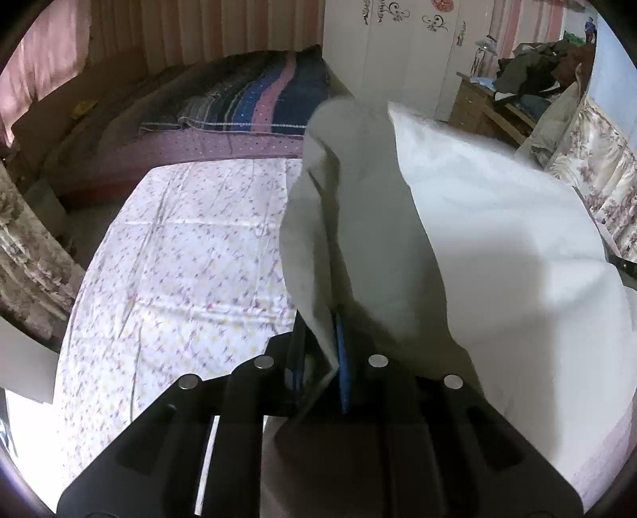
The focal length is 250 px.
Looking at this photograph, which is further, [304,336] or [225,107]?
[225,107]

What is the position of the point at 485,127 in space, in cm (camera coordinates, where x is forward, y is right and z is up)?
(121.4, 112.4, 86.6)

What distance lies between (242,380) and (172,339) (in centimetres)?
11.9

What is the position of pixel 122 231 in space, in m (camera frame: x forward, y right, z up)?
(0.202, -0.213, 0.026)

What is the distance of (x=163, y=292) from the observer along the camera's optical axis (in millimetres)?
167

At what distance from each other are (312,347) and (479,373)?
111 millimetres

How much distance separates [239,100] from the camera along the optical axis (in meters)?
0.889

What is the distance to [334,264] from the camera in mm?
148

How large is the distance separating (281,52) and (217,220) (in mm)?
2589

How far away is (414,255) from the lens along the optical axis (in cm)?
15.0

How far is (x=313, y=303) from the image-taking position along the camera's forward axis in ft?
0.337

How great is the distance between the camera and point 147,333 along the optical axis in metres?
0.146

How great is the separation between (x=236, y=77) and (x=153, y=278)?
4.982ft

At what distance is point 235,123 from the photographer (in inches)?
34.00

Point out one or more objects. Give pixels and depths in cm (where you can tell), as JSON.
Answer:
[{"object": "wooden table", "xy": [482, 104], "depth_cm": 112.3}, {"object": "large white garment", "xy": [498, 247]}, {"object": "pink floral sheet", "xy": [179, 259], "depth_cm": 18.6}, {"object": "white wardrobe", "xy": [398, 52], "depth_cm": 154.1}]

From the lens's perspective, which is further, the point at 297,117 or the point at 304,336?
the point at 297,117

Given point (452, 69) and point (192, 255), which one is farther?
point (452, 69)

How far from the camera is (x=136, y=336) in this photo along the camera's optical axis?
143 millimetres
